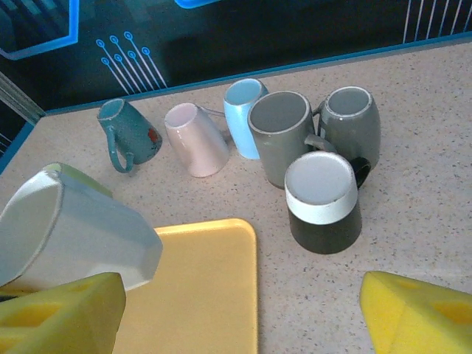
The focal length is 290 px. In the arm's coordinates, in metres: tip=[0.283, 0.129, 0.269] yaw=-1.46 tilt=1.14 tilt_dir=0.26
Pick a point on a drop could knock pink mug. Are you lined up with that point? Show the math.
Drop could knock pink mug: pixel (198, 141)
Where the gripper would land, going straight down: below the image
Error right in the image ≈ -0.118 m
Error up in the image ≈ 0.273 m
Image right, in the arm's axes = (cos(yaw), sin(yaw)) = (cos(-1.46), sin(-1.46)) = (0.111, -0.994)
Image up, in the arm's axes = (-sin(yaw), cos(yaw)) = (0.994, 0.111)
Move = error right * image right + error up * image up = -0.118 * (0.111, -0.994) + 0.273 * (0.994, 0.111) = (0.258, 0.148) m
Goal = tip + move = (0.283, 0.129) + (0.258, 0.148) = (0.541, 0.277) m
Length of the move = sqrt(0.258^2 + 0.148^2) = 0.297 m
Lined up (within 0.02 m)? 0.297 >= 0.02, so no
